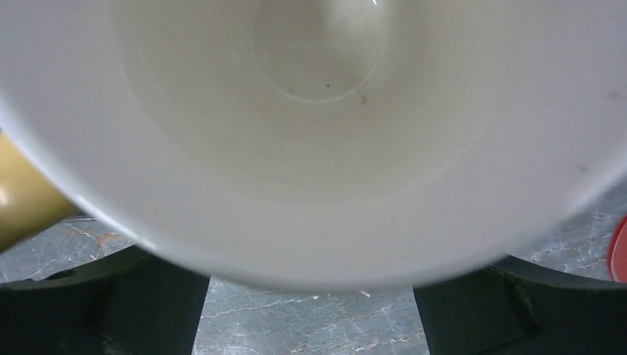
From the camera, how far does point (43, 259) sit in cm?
16.2

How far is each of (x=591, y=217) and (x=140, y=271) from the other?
0.636ft

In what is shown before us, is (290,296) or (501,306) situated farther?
(290,296)

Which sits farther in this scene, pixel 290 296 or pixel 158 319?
pixel 290 296

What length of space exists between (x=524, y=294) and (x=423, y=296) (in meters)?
0.06

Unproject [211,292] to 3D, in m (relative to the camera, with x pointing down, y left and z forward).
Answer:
(0.060, 0.053, 0.167)

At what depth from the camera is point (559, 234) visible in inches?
6.16

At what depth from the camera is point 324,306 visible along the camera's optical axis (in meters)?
0.17

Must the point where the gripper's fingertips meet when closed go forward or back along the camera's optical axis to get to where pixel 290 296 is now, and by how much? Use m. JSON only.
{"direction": "forward", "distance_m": 0.019}

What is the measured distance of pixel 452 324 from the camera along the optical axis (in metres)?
0.09

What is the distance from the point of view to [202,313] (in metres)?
0.17

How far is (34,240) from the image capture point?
16.0 centimetres

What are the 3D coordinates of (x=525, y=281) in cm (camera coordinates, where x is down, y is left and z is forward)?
(2.1, -4.4, 6.5)

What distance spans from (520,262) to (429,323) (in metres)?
0.04

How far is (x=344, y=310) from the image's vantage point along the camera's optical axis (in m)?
0.17

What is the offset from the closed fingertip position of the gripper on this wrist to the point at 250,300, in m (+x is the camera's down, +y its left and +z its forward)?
(0.048, 0.031, 0.019)

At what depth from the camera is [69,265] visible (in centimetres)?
16.3

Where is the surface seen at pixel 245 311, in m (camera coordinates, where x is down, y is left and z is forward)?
(0.071, 0.035, 0.170)

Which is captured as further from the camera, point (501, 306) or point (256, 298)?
point (256, 298)

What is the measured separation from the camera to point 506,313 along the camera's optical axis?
6.8cm

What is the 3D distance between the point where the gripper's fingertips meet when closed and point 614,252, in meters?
0.15

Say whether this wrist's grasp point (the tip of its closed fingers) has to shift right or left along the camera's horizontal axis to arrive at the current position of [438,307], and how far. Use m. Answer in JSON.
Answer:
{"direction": "right", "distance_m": 0.043}

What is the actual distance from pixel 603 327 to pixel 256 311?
150 millimetres

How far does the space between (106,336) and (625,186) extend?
0.21 metres

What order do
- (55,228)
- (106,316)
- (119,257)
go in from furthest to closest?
(55,228)
(119,257)
(106,316)

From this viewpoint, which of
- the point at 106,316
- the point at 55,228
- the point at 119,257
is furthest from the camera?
the point at 55,228

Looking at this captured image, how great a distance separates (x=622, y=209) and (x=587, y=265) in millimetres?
32
